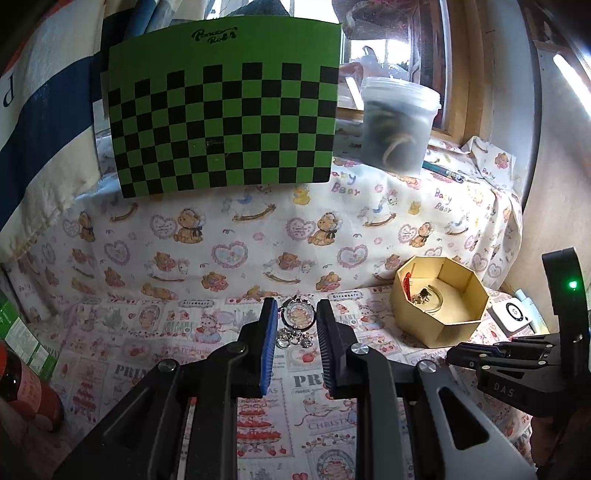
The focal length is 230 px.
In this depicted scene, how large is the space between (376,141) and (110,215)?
28.7cm

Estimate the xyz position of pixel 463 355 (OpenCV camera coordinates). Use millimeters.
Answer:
(158, 102, 150)

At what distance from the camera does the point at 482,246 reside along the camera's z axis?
0.907 ft

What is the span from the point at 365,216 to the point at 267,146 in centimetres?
12.5

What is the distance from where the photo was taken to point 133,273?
0.209 meters

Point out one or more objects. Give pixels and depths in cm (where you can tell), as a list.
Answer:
- silver keyring charm (296, 322)
- printed cloth (229, 236): 20.9 cm

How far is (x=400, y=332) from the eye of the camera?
0.217 metres

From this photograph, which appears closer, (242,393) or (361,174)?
(242,393)

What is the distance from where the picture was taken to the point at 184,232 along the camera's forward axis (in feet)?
0.643

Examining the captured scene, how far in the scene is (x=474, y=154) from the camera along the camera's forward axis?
0.311 meters

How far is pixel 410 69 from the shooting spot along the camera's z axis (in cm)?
72.5

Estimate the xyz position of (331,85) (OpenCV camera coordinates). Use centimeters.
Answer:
(2.7, -11.3, 12.8)

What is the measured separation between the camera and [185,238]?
7.90 inches

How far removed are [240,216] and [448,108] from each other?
462 mm

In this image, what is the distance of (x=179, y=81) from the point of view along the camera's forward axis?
10.7 centimetres

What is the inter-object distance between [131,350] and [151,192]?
0.523 ft

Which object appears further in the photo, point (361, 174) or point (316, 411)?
point (361, 174)
